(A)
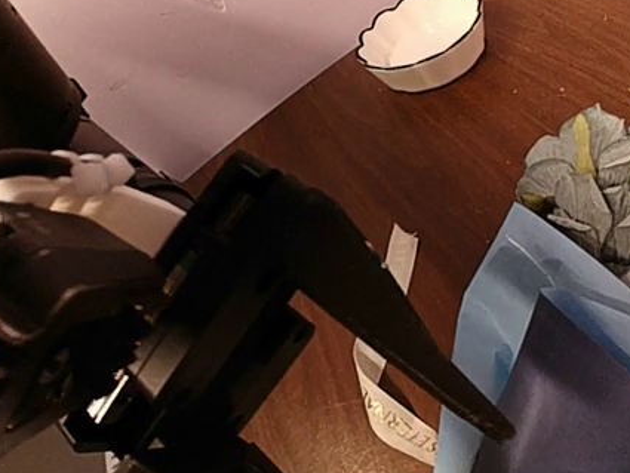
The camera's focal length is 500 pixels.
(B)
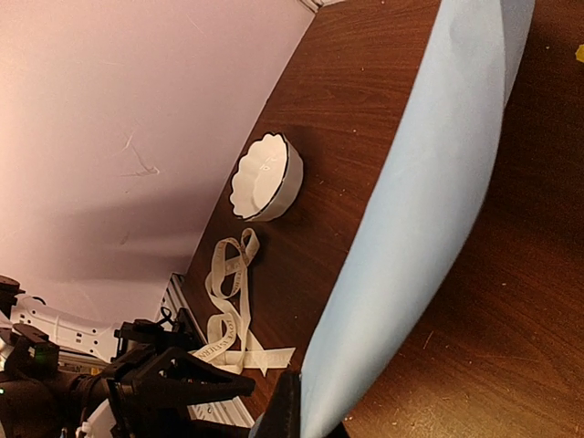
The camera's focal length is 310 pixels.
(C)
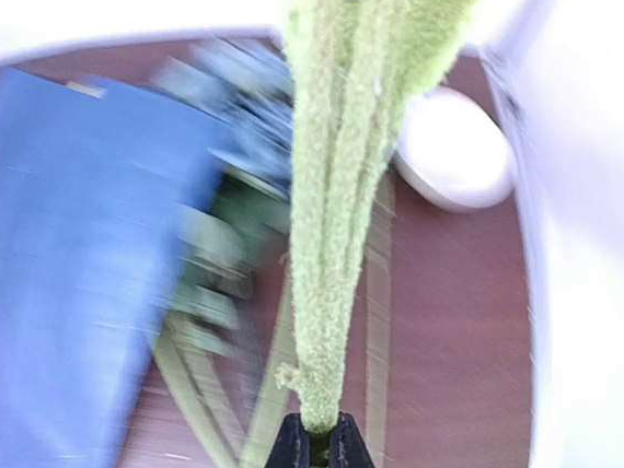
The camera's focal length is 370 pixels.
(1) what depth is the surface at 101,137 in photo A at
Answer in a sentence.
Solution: The surface at 101,137 in photo A sits 6.9 inches from the camera.
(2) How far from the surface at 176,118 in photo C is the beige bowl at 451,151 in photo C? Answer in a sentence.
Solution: The actual distance between the beige bowl at 451,151 in photo C and the surface at 176,118 in photo C is close to 10.5 inches.
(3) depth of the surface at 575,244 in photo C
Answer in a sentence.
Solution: The estimated depth of the surface at 575,244 in photo C from the camera is 14.7 inches.
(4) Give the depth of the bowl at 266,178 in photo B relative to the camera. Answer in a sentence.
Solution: The bowl at 266,178 in photo B has a depth from the camera of 18.7 inches.
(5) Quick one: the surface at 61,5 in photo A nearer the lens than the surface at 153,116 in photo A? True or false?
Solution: True.
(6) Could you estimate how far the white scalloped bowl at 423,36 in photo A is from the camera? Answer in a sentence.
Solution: The photo places the white scalloped bowl at 423,36 in photo A at a depth of 20.6 inches.
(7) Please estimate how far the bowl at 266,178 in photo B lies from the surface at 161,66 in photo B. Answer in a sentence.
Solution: The estimated distance from the surface at 161,66 in photo B to the bowl at 266,178 in photo B is 12.6 inches.
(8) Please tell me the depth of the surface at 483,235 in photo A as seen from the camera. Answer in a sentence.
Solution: The distance between the lens and the surface at 483,235 in photo A is 13.9 inches.
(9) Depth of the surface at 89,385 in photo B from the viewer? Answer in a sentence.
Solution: The estimated depth of the surface at 89,385 in photo B from the camera is 7.0 inches.
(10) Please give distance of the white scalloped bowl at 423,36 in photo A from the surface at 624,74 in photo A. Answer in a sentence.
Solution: distance from the white scalloped bowl at 423,36 in photo A to the surface at 624,74 in photo A is roughly 9.3 inches
